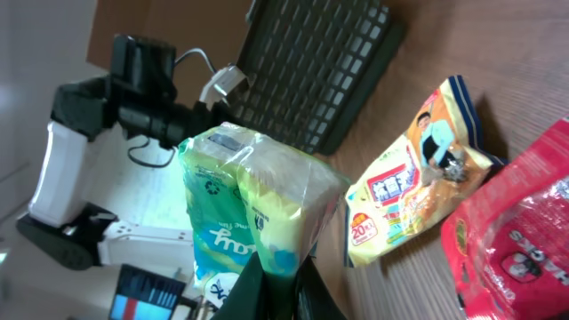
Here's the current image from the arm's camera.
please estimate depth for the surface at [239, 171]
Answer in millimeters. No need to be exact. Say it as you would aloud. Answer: seventy-nine millimetres
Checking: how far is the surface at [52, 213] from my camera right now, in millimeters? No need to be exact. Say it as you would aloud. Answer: four hundred twenty-five millimetres
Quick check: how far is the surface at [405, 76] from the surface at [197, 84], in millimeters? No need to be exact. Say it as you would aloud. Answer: six hundred twenty-nine millimetres
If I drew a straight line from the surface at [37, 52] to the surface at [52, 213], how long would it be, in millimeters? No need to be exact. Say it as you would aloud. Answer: two thousand eight hundred sixty-six millimetres
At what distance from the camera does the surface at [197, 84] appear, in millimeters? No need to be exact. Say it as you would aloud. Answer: eight hundred eighty-eight millimetres
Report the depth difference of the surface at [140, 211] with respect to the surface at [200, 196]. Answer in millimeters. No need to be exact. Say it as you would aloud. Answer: two thousand eight hundred ninety millimetres
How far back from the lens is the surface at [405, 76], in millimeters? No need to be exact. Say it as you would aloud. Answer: four hundred seventy-three millimetres
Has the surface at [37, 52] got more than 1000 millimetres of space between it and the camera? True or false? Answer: true
